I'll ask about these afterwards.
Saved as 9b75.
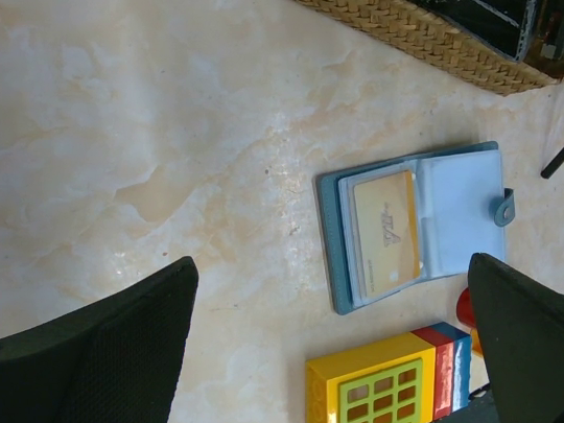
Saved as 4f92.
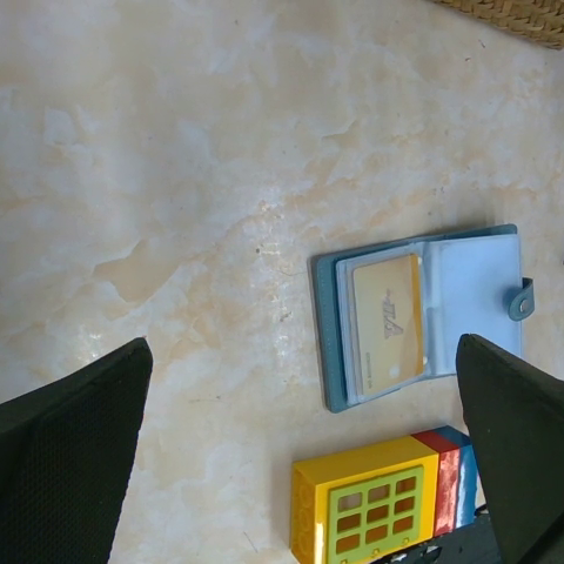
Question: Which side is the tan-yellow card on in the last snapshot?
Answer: right

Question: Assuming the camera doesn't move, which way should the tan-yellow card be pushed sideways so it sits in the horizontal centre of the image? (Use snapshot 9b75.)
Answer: left

